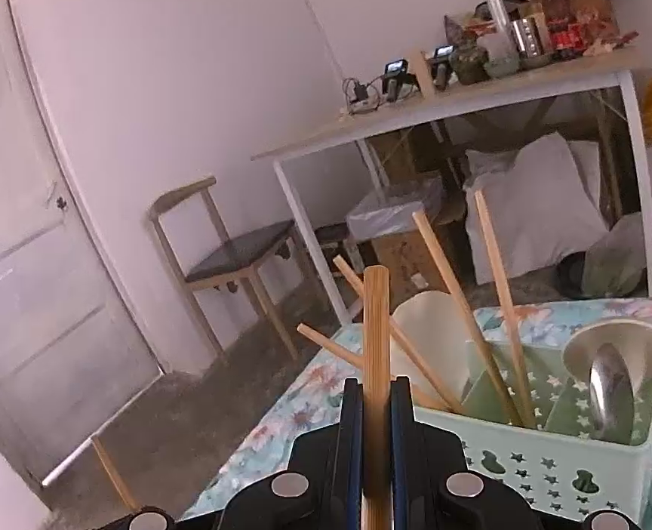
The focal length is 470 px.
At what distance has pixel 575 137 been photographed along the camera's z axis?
1611mm

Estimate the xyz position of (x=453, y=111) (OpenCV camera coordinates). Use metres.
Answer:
(0.322, -0.403, 1.128)

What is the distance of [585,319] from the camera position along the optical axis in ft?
1.406

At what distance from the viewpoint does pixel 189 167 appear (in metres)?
1.978

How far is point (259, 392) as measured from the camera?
1.595m

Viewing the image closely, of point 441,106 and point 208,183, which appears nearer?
point 441,106

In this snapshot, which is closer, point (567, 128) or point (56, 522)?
point (56, 522)

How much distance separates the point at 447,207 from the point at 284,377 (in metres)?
0.853

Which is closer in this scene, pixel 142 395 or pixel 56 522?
pixel 56 522

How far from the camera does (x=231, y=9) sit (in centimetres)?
215.3

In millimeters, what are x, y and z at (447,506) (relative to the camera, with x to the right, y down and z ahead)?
(21, 43, 73)

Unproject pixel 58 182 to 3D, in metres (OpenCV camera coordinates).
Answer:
(-1.118, -0.345, 1.672)

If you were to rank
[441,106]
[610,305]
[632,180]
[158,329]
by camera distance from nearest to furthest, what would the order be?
[610,305]
[441,106]
[632,180]
[158,329]

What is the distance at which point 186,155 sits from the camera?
197.4cm

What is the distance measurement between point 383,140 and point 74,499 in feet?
6.525

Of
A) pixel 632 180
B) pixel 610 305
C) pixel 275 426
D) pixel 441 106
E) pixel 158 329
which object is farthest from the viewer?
pixel 158 329

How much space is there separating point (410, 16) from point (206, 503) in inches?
95.61

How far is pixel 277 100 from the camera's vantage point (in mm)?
2355

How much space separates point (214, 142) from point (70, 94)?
0.726 metres

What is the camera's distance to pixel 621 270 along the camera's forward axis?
1192 millimetres

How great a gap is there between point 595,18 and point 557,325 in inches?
64.97

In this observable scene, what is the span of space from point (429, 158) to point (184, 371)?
1497 millimetres

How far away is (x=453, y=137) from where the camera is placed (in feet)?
7.087
